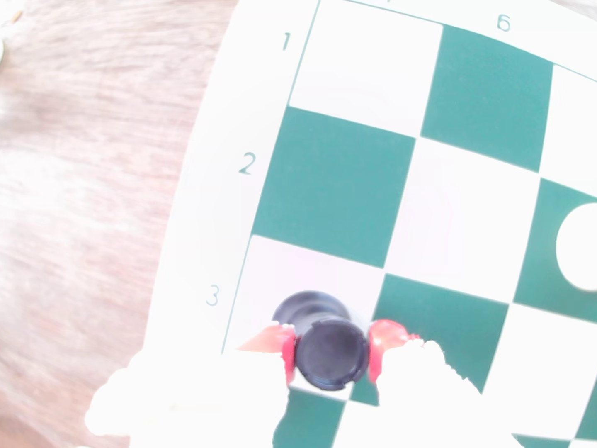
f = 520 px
**Question:** Any idea how far the surface at x=411, y=219 is from the surface at x=5, y=323?
**Answer:** Around 136 mm.

**Question:** Estimate the distance between the camera and the surface at x=351, y=220.
**Answer:** Around 133 mm.

**Question:** From where this photo was taken, how far away is the surface at x=411, y=219?
**Answer:** Around 132 mm.

**Question:** Checking: how far is the surface at x=344, y=205 from my camera right now?
**Answer:** Around 134 mm.

**Question:** What is the distance between the surface at x=76, y=87 and the surface at x=351, y=220, measured point to point?
**Answer:** Around 96 mm.

**Question:** Please report the distance between the lens and the surface at x=89, y=182.
**Answer:** Around 141 mm.

**Question:** Estimate depth: the surface at x=239, y=86.
**Answer:** Around 137 mm.

**Question:** Tell me if the surface at x=76, y=87 is beyond 59 mm from the camera. Answer yes or no.
**Answer:** Yes.

